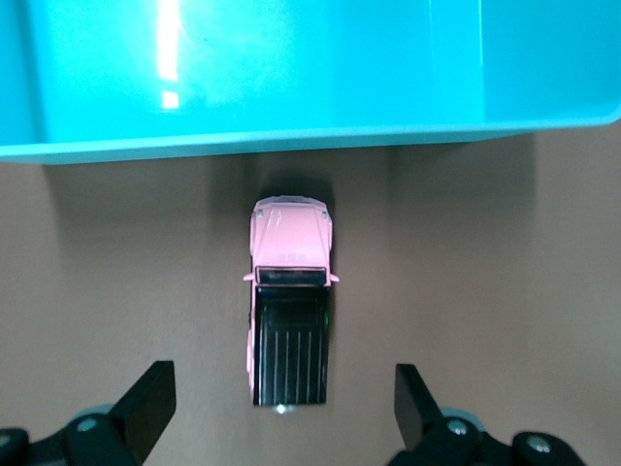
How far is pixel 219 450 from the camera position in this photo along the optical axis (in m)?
0.264

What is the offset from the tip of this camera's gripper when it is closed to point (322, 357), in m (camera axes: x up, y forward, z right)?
(-0.019, 0.077, 0.017)

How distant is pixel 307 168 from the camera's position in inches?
10.19

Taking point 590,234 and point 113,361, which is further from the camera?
point 590,234

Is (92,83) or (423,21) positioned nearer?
(92,83)

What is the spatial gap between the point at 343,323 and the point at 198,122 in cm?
17.0

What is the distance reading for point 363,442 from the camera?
277mm

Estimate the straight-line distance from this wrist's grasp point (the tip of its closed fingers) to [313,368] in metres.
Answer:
0.081

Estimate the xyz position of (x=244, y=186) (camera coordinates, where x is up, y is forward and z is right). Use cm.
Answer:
(3.2, 25.4, -4.7)

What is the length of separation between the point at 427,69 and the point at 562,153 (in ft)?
0.399

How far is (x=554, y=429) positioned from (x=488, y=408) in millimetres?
61

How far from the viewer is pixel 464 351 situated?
0.282 metres

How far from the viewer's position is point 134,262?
248 millimetres

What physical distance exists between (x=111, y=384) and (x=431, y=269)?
237mm

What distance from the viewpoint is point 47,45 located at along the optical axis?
0.234 metres

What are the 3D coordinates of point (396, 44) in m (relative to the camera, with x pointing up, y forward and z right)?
(0.132, 0.260, 0.058)

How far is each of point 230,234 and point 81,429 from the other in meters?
0.161

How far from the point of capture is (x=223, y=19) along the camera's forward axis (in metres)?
0.246

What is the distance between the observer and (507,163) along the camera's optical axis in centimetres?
27.5

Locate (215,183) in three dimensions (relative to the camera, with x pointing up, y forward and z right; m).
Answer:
(0.034, 0.252, -0.065)

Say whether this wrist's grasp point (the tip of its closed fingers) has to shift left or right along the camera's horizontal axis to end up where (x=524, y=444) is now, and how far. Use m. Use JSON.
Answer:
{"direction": "right", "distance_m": 0.065}

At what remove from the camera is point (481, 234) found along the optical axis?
10.86 inches

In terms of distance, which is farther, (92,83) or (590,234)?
(590,234)

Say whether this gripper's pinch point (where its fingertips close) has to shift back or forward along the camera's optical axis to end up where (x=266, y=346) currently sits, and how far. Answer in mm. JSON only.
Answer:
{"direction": "forward", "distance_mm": 71}

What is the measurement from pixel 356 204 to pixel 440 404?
16.5 cm
